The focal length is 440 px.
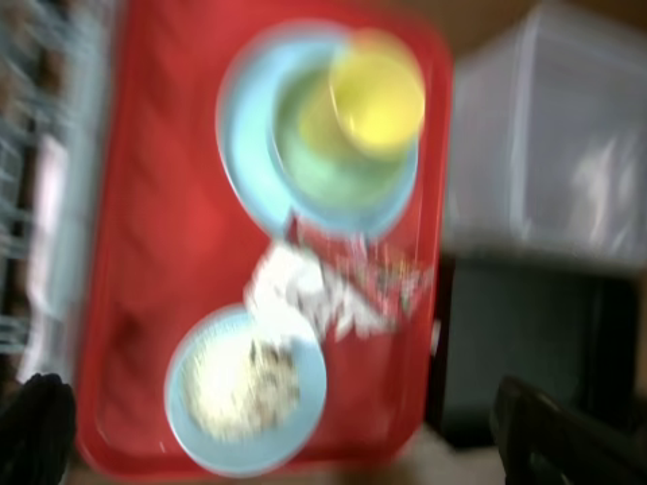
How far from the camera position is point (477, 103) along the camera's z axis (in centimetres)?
40.8

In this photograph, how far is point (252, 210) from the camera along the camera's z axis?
341 mm

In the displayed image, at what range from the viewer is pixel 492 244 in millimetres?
467

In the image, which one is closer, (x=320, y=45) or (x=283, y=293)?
(x=283, y=293)

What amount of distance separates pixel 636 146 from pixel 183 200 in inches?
21.88

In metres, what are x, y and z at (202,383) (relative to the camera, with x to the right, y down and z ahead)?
(-0.093, 0.109, 0.330)

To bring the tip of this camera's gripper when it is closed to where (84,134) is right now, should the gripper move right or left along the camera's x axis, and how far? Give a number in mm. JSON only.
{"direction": "left", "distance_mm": 132}

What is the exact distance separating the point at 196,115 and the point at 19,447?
0.989 ft

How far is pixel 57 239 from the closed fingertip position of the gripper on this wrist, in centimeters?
20.7

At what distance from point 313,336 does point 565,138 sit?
39.2cm

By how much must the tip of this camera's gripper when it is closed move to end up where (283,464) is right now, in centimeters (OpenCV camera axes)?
(-2.4, 14.9, 26.2)

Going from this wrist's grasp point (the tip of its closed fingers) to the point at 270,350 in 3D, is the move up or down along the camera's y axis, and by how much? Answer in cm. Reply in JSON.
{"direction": "down", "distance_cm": 5.3}

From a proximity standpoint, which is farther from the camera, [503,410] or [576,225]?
[576,225]

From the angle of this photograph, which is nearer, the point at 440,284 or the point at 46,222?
the point at 46,222

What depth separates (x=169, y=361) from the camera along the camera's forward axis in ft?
1.06

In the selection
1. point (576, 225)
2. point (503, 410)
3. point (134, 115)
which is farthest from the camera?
point (576, 225)

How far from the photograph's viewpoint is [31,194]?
28.0 centimetres

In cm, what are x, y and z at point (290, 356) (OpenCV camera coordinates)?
(-2.7, 9.2, 35.3)

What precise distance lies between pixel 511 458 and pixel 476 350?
0.39 metres

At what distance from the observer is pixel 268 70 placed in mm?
354

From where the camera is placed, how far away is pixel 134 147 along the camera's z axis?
31.5 centimetres

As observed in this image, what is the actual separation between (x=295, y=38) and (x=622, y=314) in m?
0.47

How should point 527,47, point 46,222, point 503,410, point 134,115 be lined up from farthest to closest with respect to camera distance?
point 527,47
point 134,115
point 46,222
point 503,410

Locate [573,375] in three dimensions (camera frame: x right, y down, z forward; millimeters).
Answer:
(283, 151, 522)

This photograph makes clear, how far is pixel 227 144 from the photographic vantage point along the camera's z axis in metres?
0.34

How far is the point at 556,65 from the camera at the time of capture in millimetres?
434

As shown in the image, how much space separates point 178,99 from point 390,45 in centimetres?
21.1
